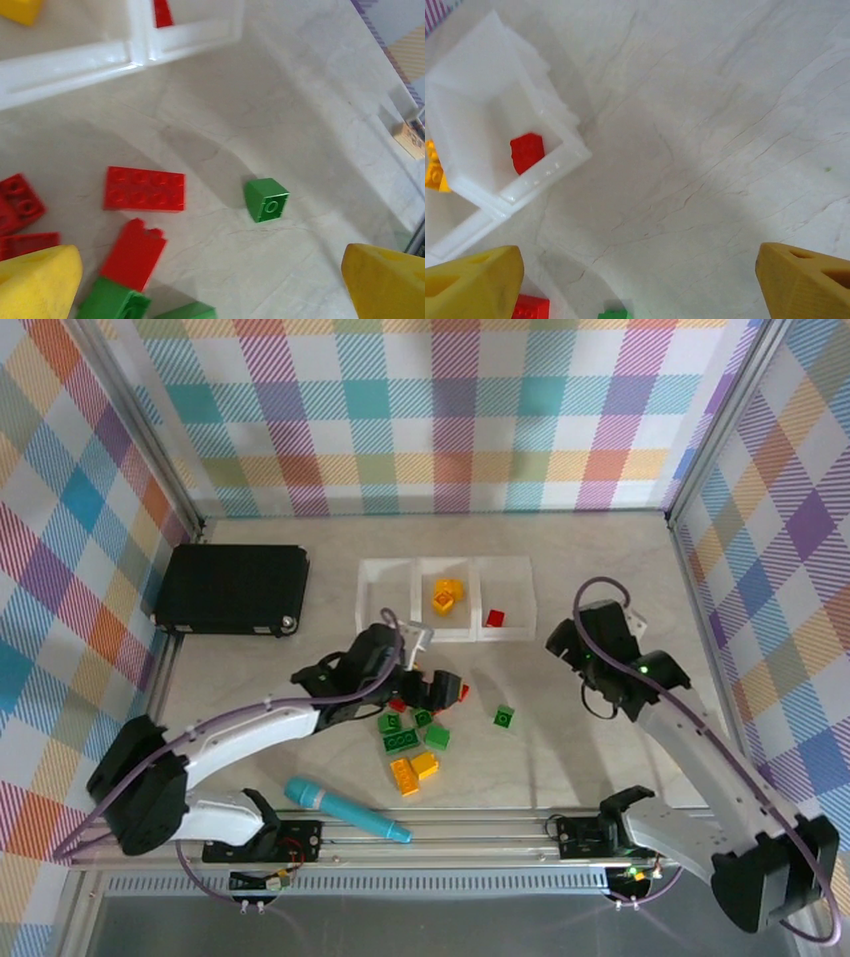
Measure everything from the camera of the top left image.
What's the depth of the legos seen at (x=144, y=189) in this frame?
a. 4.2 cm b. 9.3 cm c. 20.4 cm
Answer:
c.
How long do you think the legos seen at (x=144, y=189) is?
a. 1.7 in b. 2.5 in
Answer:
b.
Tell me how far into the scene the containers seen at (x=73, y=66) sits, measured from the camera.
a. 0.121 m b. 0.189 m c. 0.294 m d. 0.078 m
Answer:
b.
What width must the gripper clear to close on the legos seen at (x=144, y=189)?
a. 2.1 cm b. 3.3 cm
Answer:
b.
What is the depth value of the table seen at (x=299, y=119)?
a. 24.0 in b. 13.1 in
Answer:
b.
